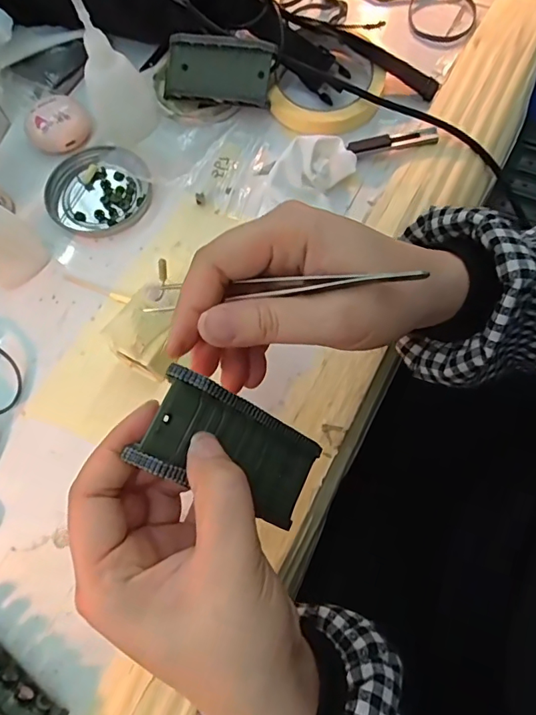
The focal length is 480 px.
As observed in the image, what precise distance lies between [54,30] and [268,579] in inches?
19.12

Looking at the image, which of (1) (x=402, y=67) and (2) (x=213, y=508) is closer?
(2) (x=213, y=508)

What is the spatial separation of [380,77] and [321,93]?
4.9cm

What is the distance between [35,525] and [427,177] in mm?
356

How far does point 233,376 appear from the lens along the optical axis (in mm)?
237

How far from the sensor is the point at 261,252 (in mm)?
205

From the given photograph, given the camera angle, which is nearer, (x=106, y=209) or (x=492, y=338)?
(x=492, y=338)

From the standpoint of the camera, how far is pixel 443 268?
224mm

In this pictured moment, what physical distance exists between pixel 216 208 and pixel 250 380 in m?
0.186

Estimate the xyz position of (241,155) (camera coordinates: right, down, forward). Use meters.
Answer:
(-0.019, -0.156, 0.381)

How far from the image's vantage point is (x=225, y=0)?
1.312ft

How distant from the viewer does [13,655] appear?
27.7 centimetres

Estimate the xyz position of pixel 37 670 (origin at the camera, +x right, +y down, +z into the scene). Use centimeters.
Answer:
(-12.7, 17.4, 27.5)

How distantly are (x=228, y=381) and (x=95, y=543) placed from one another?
3.54 inches

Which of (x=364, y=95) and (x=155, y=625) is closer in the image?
(x=155, y=625)

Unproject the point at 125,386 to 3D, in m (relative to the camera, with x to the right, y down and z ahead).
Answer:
(-0.094, 0.020, 0.331)

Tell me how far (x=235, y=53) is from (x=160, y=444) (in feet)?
1.066

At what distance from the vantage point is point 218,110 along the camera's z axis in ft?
1.301

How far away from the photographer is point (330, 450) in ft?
0.989

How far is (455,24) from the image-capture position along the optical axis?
16.80 inches

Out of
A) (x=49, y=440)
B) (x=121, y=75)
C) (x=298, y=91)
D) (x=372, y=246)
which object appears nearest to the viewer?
(x=372, y=246)

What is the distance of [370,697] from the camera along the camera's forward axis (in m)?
0.191

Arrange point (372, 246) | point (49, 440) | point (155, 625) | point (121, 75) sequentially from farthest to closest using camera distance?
point (121, 75)
point (49, 440)
point (372, 246)
point (155, 625)
